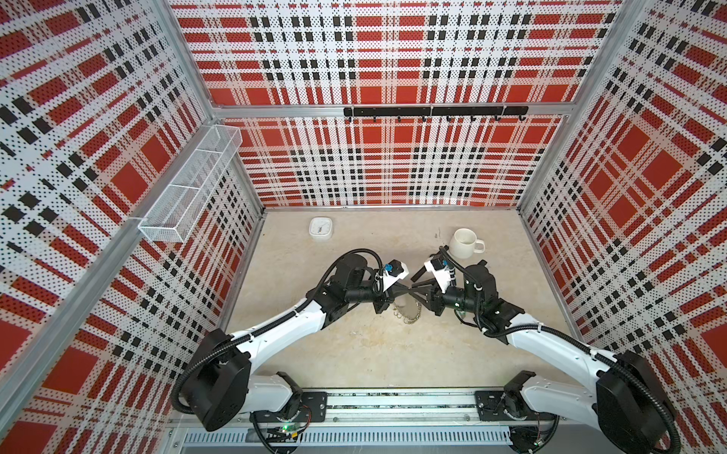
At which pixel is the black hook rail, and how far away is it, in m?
(425, 112), 0.922 m
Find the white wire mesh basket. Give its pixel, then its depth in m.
(168, 220), 0.690 m
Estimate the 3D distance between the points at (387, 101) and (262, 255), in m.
0.740
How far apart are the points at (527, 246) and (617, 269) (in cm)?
34.2
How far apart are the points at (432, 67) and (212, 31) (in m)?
0.629
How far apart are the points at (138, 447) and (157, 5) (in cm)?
107.4
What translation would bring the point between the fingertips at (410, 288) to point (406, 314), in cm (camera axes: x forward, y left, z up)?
12.8, -0.2, -10.9
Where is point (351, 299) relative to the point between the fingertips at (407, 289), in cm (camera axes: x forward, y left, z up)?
-9.7, 14.4, -0.3
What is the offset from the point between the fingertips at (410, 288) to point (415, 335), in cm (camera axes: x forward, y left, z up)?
10.2, -2.8, -16.8
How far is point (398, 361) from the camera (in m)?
0.844
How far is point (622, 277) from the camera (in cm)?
76.6
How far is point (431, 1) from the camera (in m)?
0.721
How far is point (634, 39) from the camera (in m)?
0.736
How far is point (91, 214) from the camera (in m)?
0.553
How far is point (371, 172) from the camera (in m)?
1.165
